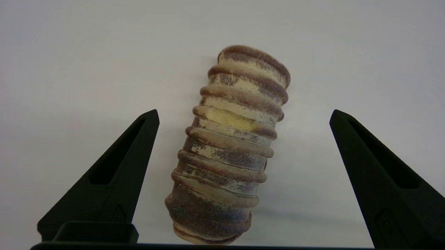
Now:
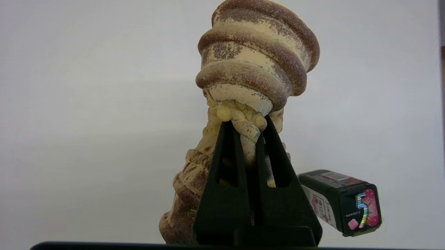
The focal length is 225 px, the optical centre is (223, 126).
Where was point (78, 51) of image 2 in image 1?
[325, 47]
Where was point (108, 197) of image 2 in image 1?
[332, 222]
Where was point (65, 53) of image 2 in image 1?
[312, 47]
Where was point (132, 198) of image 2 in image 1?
[360, 230]
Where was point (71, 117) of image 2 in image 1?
[306, 119]
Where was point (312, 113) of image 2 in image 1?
out of view
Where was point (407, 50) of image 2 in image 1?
out of view
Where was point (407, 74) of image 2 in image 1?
out of view
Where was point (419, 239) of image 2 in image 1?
out of view
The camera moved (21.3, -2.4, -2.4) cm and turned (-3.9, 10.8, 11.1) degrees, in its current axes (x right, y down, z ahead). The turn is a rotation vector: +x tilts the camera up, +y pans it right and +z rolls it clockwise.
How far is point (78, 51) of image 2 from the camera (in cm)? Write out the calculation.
In image 1: (325, 47)
Lens distortion: small
Without the rotation = (325, 47) rotated by (3.9, -10.8, -11.1) degrees = (262, 21)
Shift in x = 262 − 78 = 184 px
Pixels from centre = 262 − 223 = 39 px
Depth = (focal length × move right − pixels from centre × move ahead) ÷ shift = (225 × 21.3 − 39 × (-2.4)) ÷ 184 = (4792.5 − (-93.6)) ÷ 184 = 4886.1 ÷ 184 = 26.6 cm
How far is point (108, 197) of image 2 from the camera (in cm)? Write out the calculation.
In image 1: (332, 222)
Lens distortion: small
Without the rotation = (332, 222) rotated by (3.9, -10.8, -11.1) degrees = (295, 182)
Shift in x = 295 − 108 = 187 px
Pixels from centre = 295 − 223 = 72 px
Depth = (focal length × move right − pixels from centre × move ahead) ÷ shift = (225 × 21.3 − 72 × (-2.4)) ÷ 187 = (4792.5 − (-172.8)) ÷ 187 = 4965.3 ÷ 187 = 26.6 cm
